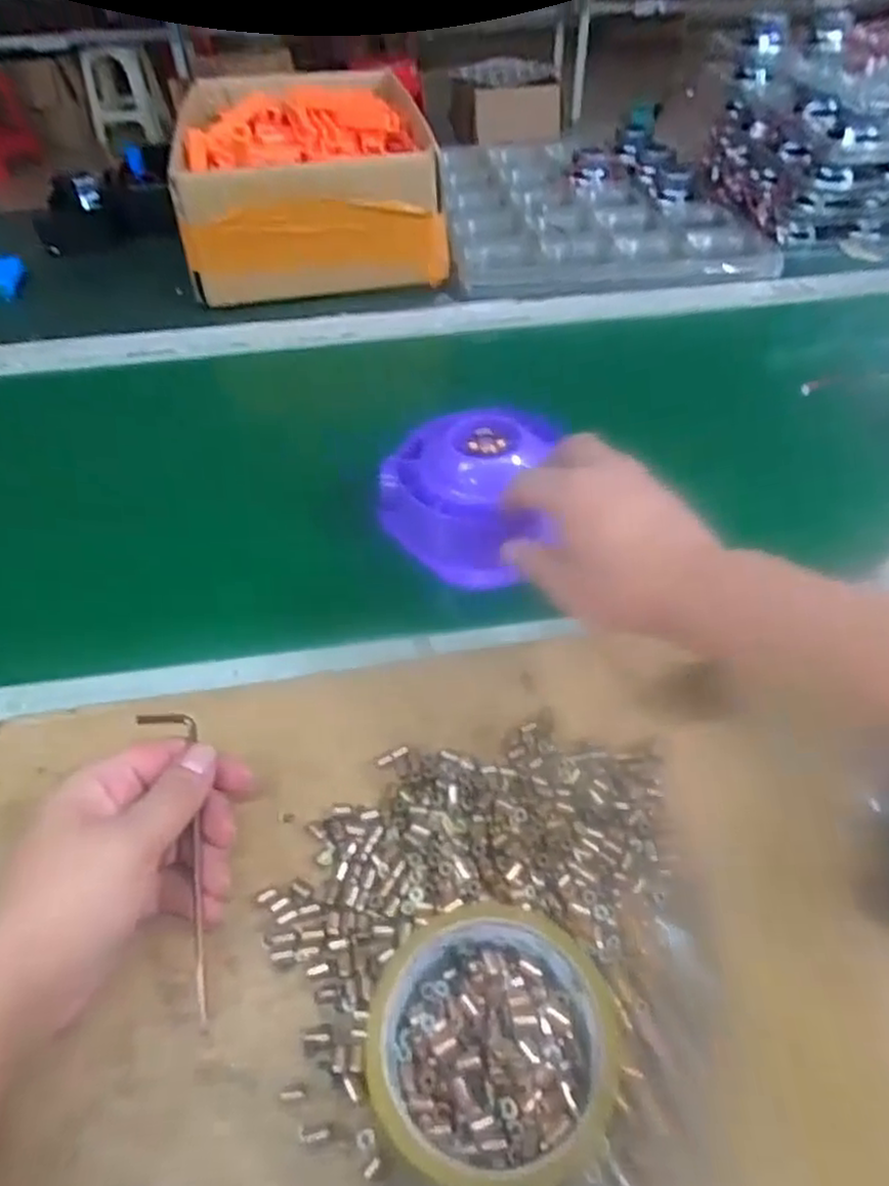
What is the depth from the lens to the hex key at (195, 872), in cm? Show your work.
Edge pixels: (141, 714), (206, 1031)
Actual size parallel to the image plane: about 14.5 cm
Size in the image = sqrt((206 - 141)^2 + (1031 - 714)^2) = 324 px
Focal length: about 710 px
Depth = focal length * actual size / size in the image = 710 * 14.5 / 324 = 31.8 cm
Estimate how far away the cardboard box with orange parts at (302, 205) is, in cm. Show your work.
Edge pixels: (168, 186), (438, 186)
Actual size parallel to the image plane: about 32.4 cm
Size in the image = 438 - 168 = 270 px
Depth = focal length * actual size / size in the image = 710 * 32.4 / 270 = 85.2 cm
